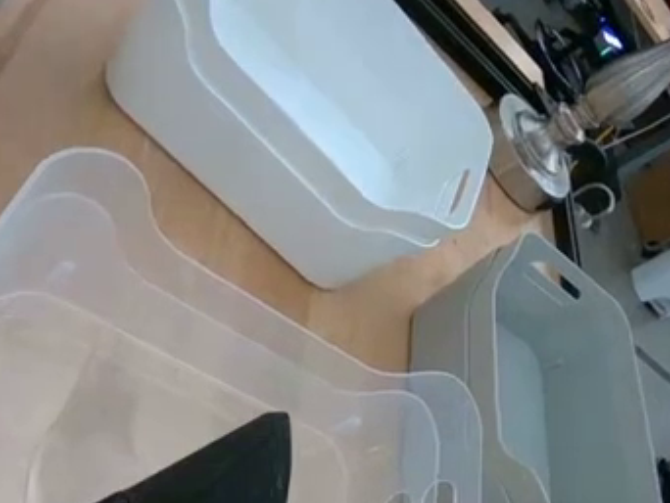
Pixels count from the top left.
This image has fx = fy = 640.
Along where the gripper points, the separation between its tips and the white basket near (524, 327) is 37.3 centimetres.
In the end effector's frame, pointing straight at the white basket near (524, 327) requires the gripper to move down.
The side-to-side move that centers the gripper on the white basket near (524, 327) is 6.4 centimetres right.
